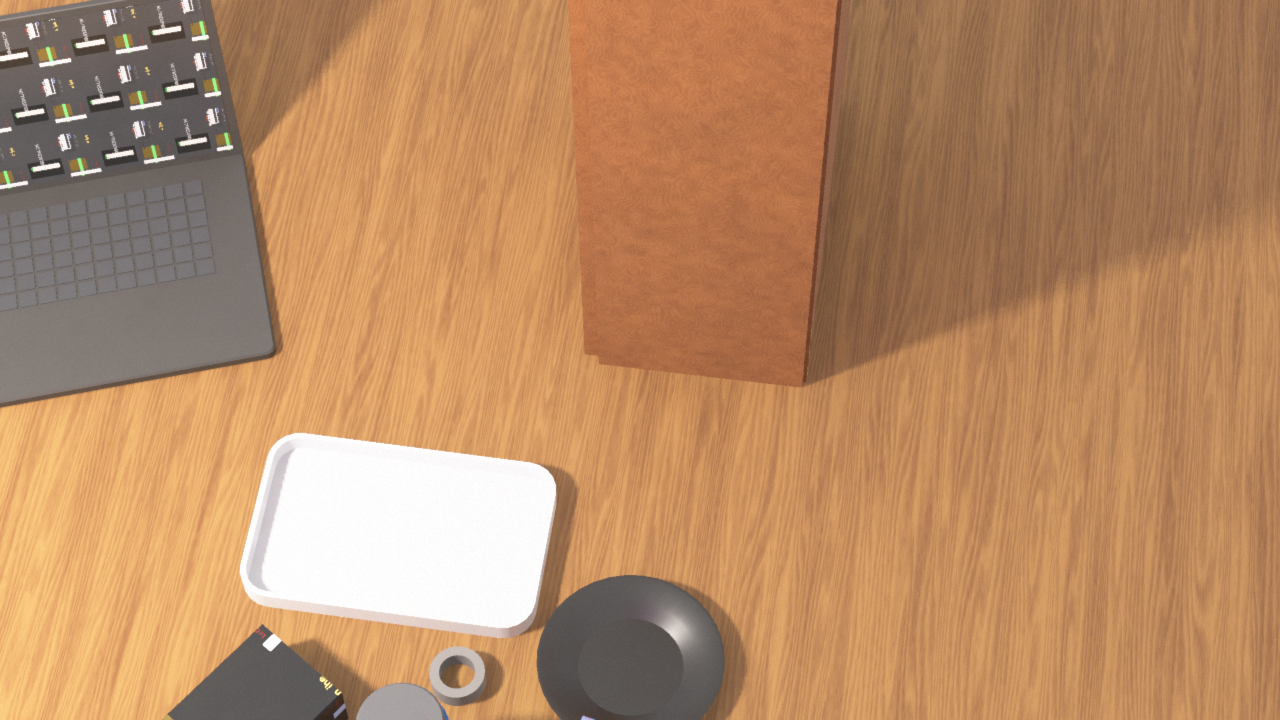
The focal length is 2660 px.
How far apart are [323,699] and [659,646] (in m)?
0.303

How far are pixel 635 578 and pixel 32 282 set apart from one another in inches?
26.07

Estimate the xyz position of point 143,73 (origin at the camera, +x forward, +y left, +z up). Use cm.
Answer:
(253.1, 47.2, 27.3)

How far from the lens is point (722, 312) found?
2410 millimetres

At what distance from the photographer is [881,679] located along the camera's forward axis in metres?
2.352

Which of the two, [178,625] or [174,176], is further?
[174,176]

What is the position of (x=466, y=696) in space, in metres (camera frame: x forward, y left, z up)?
(2.327, 0.152, -0.294)

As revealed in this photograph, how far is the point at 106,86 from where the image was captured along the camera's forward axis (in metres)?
2.534

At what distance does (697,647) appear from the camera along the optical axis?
2357mm

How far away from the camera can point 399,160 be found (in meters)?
2.641

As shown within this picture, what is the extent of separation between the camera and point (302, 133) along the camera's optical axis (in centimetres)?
265.9

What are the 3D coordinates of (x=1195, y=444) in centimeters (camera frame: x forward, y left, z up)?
(247.1, -51.6, -7.8)

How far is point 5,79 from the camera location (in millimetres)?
2503

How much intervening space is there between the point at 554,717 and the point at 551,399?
322 millimetres

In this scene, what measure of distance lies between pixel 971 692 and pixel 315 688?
0.574 m

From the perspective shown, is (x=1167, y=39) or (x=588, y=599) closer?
(x=588, y=599)

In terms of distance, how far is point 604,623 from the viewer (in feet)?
7.795

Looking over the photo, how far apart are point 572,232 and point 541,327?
0.112 meters

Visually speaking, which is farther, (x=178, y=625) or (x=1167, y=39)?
(x=1167, y=39)

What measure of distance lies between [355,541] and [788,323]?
44.1 centimetres

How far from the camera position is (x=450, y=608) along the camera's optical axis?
2.386 meters
